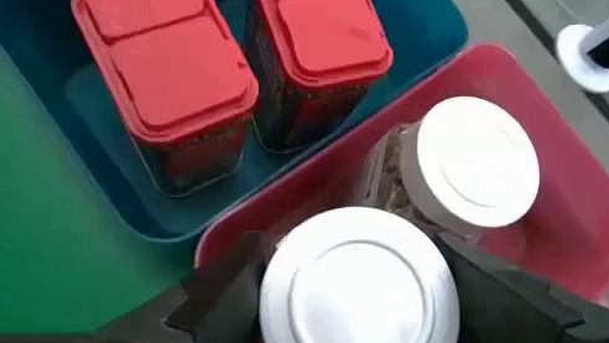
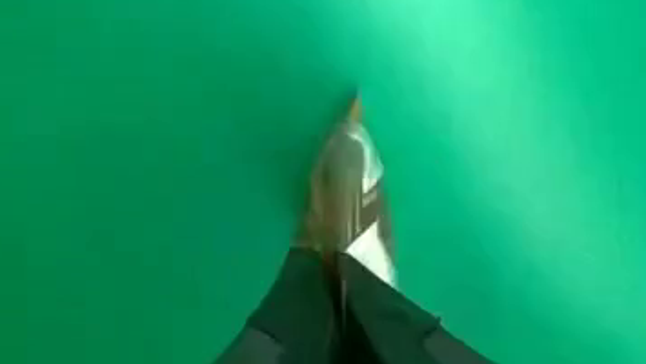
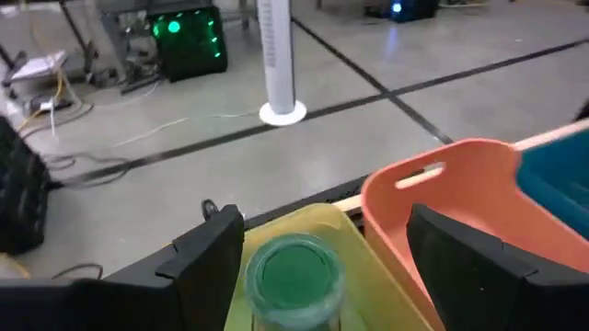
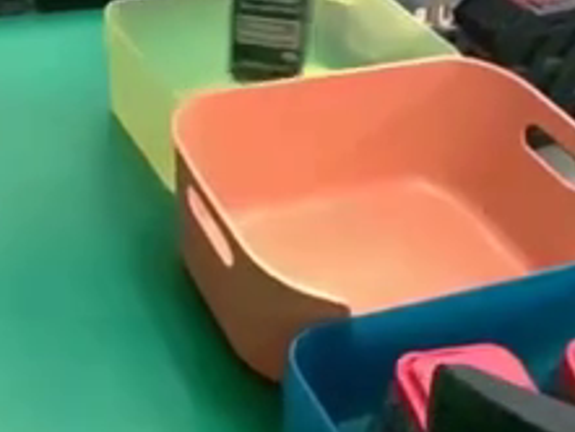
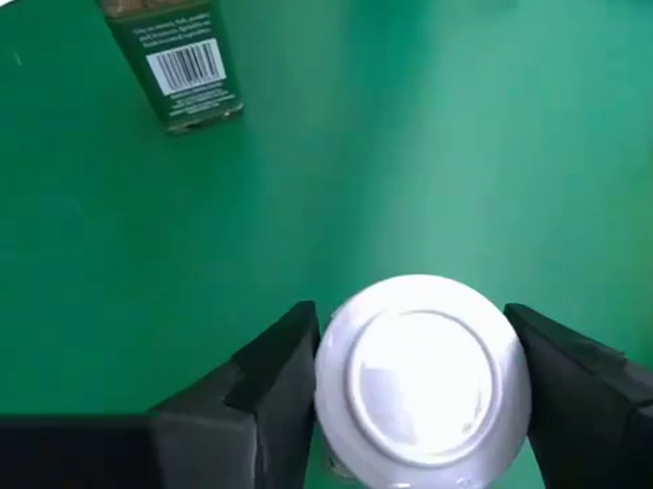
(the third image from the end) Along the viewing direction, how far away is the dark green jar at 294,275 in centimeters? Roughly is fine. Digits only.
13

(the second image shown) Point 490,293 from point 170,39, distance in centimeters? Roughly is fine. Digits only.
14

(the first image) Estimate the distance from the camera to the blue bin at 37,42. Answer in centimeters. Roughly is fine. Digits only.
18

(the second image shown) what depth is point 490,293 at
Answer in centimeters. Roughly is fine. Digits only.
22

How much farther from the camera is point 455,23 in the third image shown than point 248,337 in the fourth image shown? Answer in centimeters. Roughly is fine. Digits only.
252

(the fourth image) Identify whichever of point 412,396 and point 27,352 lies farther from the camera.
point 27,352

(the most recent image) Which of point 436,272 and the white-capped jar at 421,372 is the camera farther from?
point 436,272

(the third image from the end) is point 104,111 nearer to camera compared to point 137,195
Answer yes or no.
no

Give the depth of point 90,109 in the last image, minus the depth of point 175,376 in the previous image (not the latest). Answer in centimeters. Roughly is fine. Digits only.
-14

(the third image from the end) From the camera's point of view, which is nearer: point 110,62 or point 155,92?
point 155,92

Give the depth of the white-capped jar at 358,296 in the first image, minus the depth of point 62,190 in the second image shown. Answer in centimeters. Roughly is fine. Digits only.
-12

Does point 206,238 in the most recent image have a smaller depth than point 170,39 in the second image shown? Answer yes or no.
no

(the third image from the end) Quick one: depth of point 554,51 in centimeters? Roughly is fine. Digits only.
238

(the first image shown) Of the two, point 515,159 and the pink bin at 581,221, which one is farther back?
pink bin at 581,221

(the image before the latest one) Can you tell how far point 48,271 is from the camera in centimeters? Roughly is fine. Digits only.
43

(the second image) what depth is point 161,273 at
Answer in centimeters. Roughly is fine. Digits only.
21

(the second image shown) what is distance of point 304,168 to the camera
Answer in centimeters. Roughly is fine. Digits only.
20

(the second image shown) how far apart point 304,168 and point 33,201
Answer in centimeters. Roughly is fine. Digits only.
10

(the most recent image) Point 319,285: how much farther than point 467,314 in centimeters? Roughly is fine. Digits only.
12

